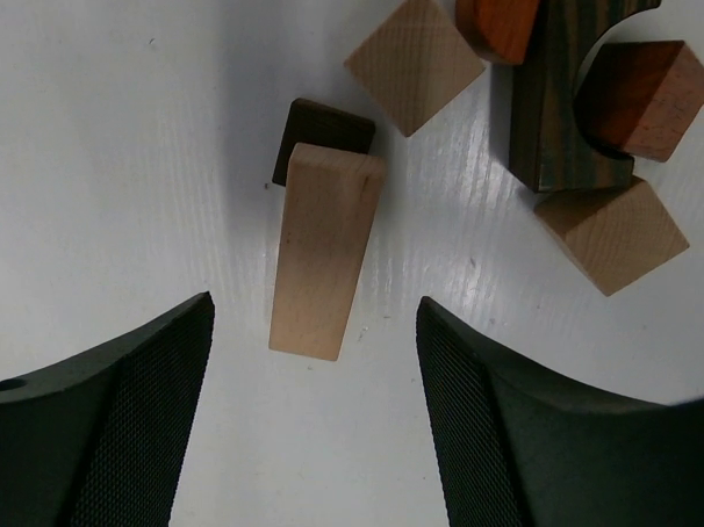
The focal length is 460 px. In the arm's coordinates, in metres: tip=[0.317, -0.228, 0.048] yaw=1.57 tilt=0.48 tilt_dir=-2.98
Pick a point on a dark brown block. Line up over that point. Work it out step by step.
Dark brown block: at (640, 98)
Spot straight below the gripper: (318, 282)
Offset right in the picture ≈ 0.090 m
Offset up in the picture ≈ 0.065 m
Picture right, in the arm's axes = (cos(yaw), sin(yaw)) = (cos(1.57), sin(1.57)) = (0.001, 1.000)
Picture up, in the arm's axes = (-sin(yaw), cos(yaw)) = (-1.000, 0.001)
Move = offset right * picture right + offset up * picture up = 0.090 * (0.001, 1.000) + 0.065 * (-1.000, 0.001) = (-0.065, 0.090) m
Goal = tip + move = (0.317, -0.228) + (-0.065, 0.090) = (0.252, -0.138) m
Distance to move = sqrt((-0.065)^2 + 0.090^2) = 0.111 m
Lined up already (within 0.02 m)? 0.111 >= 0.02, so no
